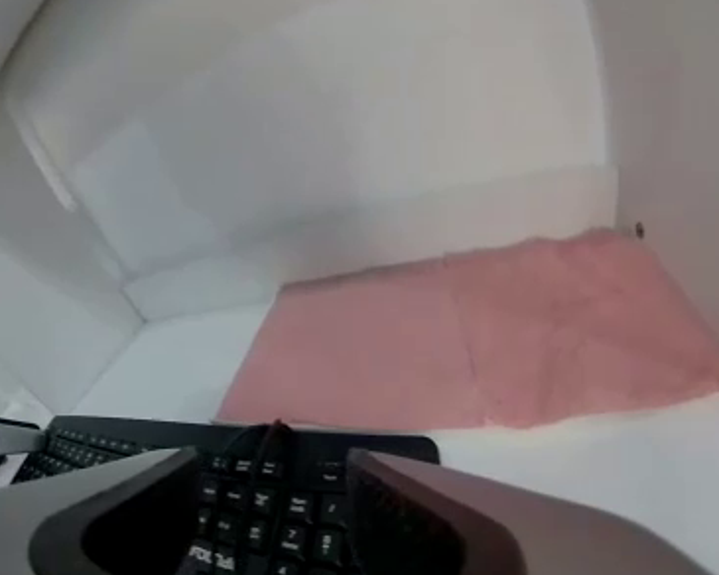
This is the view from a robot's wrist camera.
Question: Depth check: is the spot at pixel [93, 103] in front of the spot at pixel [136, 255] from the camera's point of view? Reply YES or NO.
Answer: YES

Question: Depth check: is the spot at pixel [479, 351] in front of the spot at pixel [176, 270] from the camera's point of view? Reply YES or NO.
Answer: YES

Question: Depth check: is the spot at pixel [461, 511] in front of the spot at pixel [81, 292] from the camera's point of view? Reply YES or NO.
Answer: YES

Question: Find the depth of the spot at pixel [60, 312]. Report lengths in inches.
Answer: 11.4

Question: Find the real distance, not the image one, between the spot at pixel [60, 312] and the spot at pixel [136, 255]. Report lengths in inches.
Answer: 5.8

